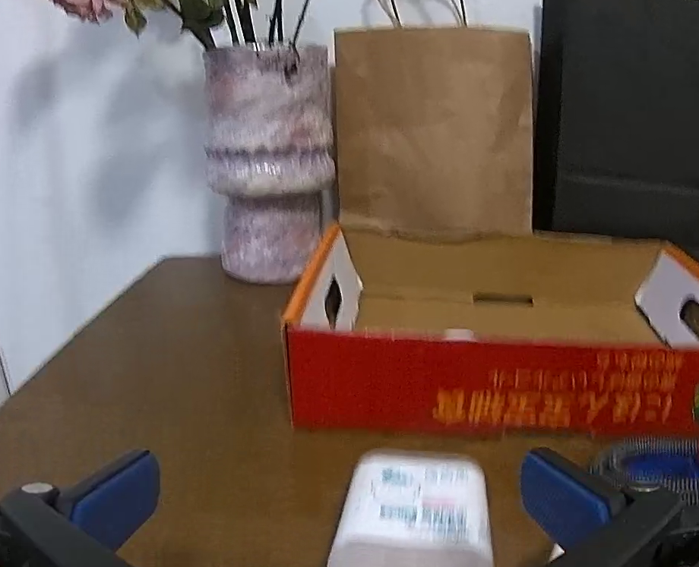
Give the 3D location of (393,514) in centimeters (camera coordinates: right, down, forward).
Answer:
(1.8, 9.3, 21.5)

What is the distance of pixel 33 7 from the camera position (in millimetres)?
601

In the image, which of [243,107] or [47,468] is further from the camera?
[243,107]

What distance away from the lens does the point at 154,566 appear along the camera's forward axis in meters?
0.232

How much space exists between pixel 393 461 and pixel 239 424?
5.17 inches

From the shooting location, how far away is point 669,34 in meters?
0.449

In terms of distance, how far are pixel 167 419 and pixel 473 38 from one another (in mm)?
450

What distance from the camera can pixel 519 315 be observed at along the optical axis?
0.505 metres

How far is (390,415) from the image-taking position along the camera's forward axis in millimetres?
331

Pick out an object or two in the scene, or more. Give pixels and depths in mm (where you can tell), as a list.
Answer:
- white cap [459,332]
- white jar [411,525]: 208 mm
- brown table [193,385]: 389 mm

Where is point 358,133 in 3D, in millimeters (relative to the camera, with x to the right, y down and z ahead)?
(9, -157, 578)

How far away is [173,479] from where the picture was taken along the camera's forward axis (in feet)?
0.964

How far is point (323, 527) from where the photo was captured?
0.863ft

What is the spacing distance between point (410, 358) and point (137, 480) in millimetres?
212

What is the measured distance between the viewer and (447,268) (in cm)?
52.9

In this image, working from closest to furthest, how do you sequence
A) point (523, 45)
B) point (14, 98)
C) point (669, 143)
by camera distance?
point (669, 143)
point (523, 45)
point (14, 98)

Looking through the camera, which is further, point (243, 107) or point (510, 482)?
point (243, 107)

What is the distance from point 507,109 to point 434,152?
0.088 m
